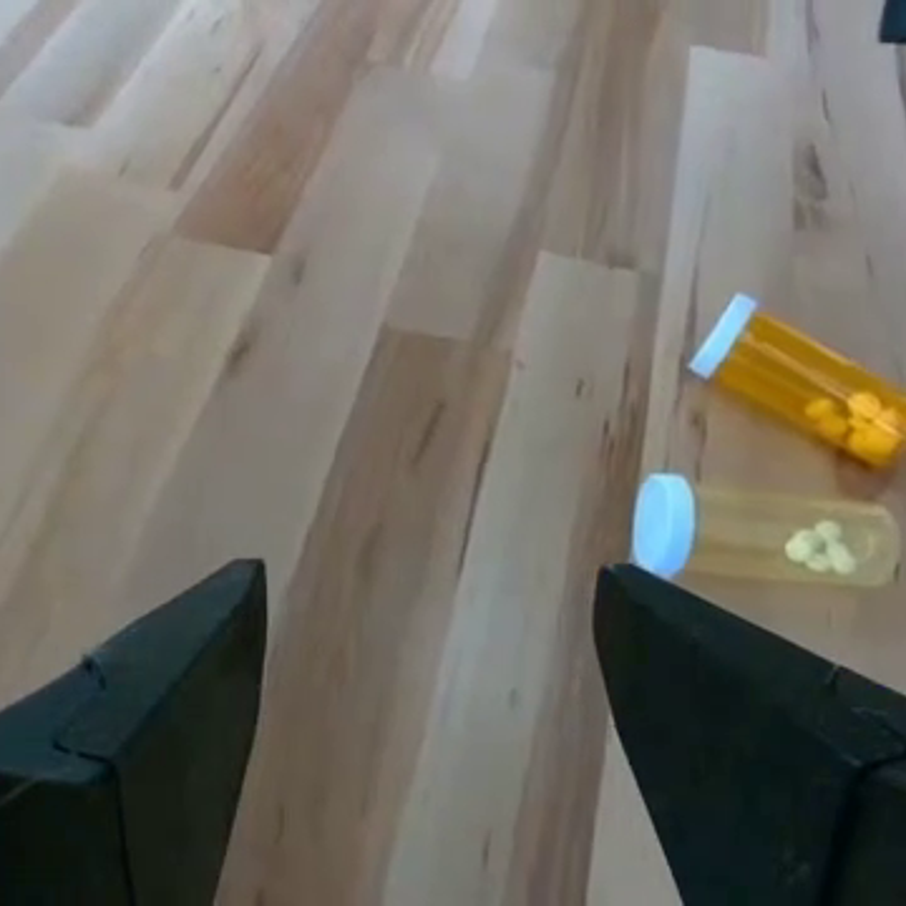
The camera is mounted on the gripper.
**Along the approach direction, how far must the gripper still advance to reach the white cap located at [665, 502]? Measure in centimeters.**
Close to 9.8 cm.

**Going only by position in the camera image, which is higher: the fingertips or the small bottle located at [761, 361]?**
In the camera image, the small bottle located at [761, 361] appears higher than the fingertips.

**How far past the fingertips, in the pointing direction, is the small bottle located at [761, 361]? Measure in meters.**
Still 0.140 m.

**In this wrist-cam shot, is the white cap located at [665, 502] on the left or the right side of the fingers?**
Right.

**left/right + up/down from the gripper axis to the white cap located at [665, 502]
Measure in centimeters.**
It's 6.5 cm to the right and 2.7 cm down in the gripper's frame.

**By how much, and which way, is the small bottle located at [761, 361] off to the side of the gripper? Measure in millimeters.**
Just about 105 mm to the right.

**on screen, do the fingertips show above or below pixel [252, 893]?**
The fingertips appear above pixel [252, 893] in the photo.

